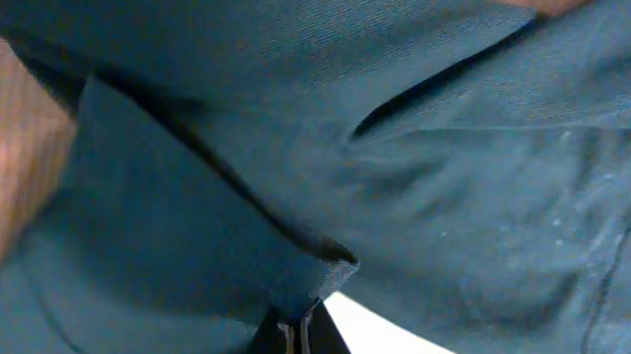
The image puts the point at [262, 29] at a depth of 16.1cm.
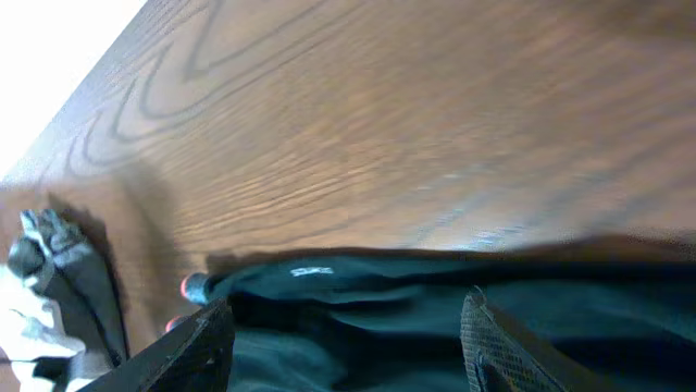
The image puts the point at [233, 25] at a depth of 32.4cm.
